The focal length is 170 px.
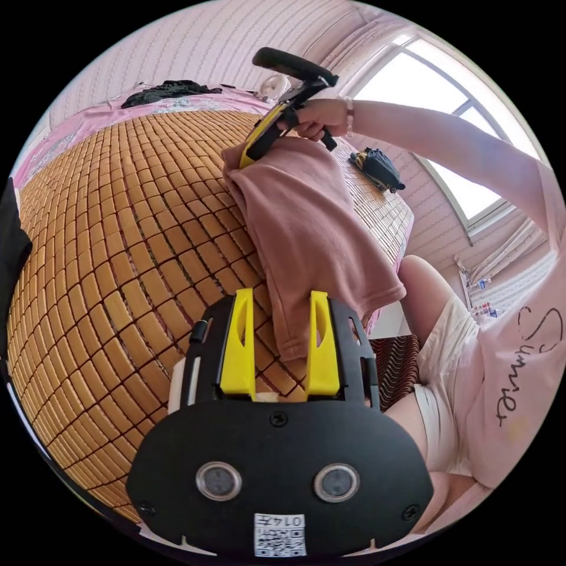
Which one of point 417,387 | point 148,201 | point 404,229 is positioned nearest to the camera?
point 148,201

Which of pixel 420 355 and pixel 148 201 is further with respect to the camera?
pixel 420 355

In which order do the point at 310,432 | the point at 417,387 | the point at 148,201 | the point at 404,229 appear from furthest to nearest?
the point at 404,229 → the point at 417,387 → the point at 148,201 → the point at 310,432

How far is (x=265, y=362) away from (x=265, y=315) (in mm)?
61

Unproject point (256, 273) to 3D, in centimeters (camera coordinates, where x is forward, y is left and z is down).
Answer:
(23.4, 4.0, -2.2)

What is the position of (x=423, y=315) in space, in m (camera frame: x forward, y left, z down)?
(0.461, -0.491, 0.094)

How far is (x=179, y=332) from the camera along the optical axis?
0.540ft

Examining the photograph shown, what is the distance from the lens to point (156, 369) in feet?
0.45

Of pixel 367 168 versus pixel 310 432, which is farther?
pixel 367 168

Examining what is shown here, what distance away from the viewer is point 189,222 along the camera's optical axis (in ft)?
0.71

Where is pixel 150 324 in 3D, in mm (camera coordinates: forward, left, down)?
(150, 152, 40)

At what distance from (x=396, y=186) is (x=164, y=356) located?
1.19 meters

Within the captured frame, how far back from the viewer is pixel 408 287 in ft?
1.78

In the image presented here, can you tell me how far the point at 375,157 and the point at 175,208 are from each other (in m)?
1.04

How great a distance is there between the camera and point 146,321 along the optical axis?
0.489 feet

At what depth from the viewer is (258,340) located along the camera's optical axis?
0.20 metres

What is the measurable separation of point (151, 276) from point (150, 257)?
0.090 ft

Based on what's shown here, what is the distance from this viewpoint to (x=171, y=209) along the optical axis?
209 mm

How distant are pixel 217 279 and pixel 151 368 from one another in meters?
0.14

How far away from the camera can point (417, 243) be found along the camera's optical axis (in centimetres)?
176.6

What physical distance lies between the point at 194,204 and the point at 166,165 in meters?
0.14

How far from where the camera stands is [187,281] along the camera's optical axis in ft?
0.62

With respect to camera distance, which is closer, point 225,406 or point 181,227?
point 225,406
